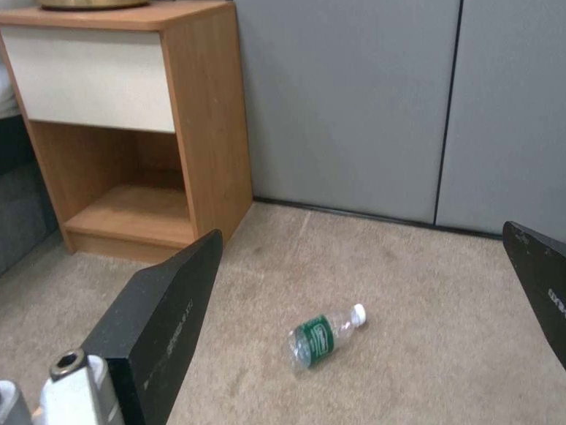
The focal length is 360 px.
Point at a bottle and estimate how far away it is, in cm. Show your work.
Position in the image: (321, 335)
Edge pixels: (291, 356), (363, 305)
Apparent size = √((363 − 291)² + (356 − 305)²) = 88 px
Physical size ≈ 17.4 cm
Depth = focal length × physical size / apparent size = 360 × 17.4 / 88 = 71.2 cm
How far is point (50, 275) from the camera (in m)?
0.90
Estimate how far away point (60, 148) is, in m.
0.89
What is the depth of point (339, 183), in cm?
101.2
